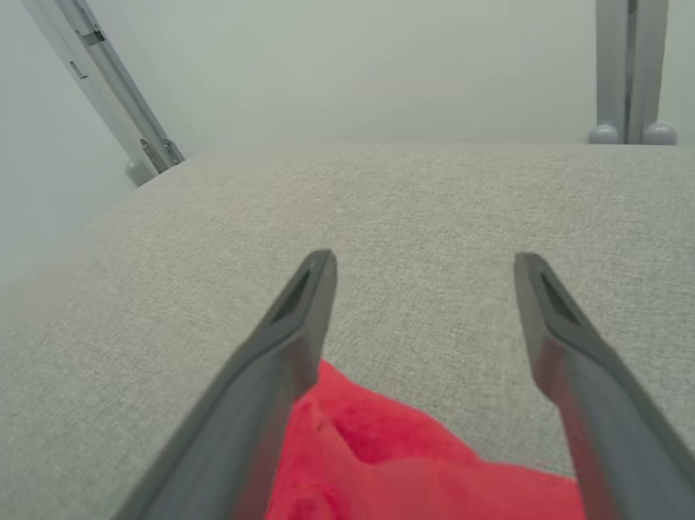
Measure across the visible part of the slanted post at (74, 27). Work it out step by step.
True span ≈ 9.3 cm
Edge pixels: (51, 42), (93, 16)
Span in pixels = √((93 − 51)² + (42 − 16)²) = 49 px
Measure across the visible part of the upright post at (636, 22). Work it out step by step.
True span ≈ 7.9 cm
Edge pixels: (594, 22), (666, 22)
Span in pixels = 666 − 594 = 72 px
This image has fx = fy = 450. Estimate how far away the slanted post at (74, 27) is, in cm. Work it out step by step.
Depth = focal length × true span / span in pixels = 450 × 9.3 / 49 = 85.4 cm
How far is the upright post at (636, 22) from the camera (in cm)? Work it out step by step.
Depth = focal length × true span / span in pixels = 450 × 7.9 / 72 = 49.4 cm
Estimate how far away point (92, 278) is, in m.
0.374
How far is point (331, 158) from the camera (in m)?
0.443
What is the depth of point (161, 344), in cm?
28.3
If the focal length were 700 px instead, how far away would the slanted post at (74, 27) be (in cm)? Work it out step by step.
Depth = focal length × true span / span in pixels = 700 × 9.3 / 49 = 132.9 cm
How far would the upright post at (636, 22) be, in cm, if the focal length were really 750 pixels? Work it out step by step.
Depth = focal length × true span / span in pixels = 750 × 7.9 / 72 = 82.3 cm
